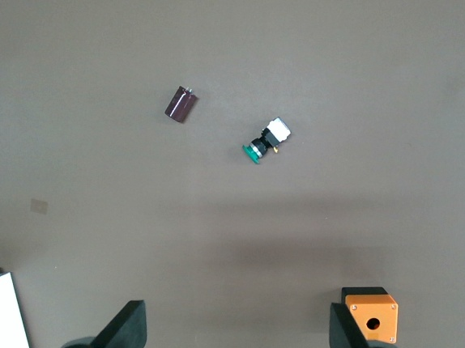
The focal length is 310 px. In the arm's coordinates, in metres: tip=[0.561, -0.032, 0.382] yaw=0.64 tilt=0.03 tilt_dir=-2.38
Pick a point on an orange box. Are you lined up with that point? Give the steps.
Orange box: at (371, 317)
Going straight down, the gripper lands at: (260, 203)
Gap right in the image ≈ 0.180 m
Gap up in the image ≈ -0.183 m
Image right, in the arm's axes = (cos(yaw), sin(yaw)) = (cos(0.64), sin(0.64)) = (0.802, 0.597)
Image up, in the arm's axes = (-sin(yaw), cos(yaw)) = (-0.597, 0.802)
Move = gap right × image right + gap up × image up = 0.180 × (0.802, 0.597) + (-0.183) × (-0.597, 0.802) = (0.254, -0.039) m
Target = tip + move = (0.561, -0.032) + (0.254, -0.039) = (0.815, -0.071) m
Distance to move = √(0.254² + (-0.039)²) = 0.257 m
Lined up (within 0.02 m)? 0.257 ≥ 0.02, so no
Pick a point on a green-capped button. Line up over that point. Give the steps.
Green-capped button: at (266, 140)
Going straight down, the gripper lands at: (260, 203)
Gap right in the image ≈ 0.012 m
Gap up in the image ≈ 0.105 m
Image right, in the arm's axes = (cos(yaw), sin(yaw)) = (cos(0.64), sin(0.64)) = (0.802, 0.597)
Image up, in the arm's axes = (-sin(yaw), cos(yaw)) = (-0.597, 0.802)
Move = gap right × image right + gap up × image up = 0.012 × (0.802, 0.597) + 0.105 × (-0.597, 0.802) = (-0.053, 0.091) m
Target = tip + move = (0.561, -0.032) + (-0.053, 0.091) = (0.508, 0.059) m
Distance to move = √((-0.053)² + 0.091²) = 0.105 m
Lined up already (within 0.02 m)? 0.105 ≥ 0.02, so no
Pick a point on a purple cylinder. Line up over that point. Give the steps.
Purple cylinder: at (181, 104)
Going straight down, the gripper lands at: (260, 203)
Gap right in the image ≈ -0.124 m
Gap up in the image ≈ 0.165 m
Image right, in the arm's axes = (cos(yaw), sin(yaw)) = (cos(0.64), sin(0.64)) = (0.802, 0.597)
Image up, in the arm's axes = (-sin(yaw), cos(yaw)) = (-0.597, 0.802)
Move = gap right × image right + gap up × image up = -0.124 × (0.802, 0.597) + 0.165 × (-0.597, 0.802) = (-0.198, 0.058) m
Target = tip + move = (0.561, -0.032) + (-0.198, 0.058) = (0.363, 0.026) m
Distance to move = √((-0.198)² + 0.058²) = 0.206 m
Lined up already (within 0.02 m)? 0.206 ≥ 0.02, so no
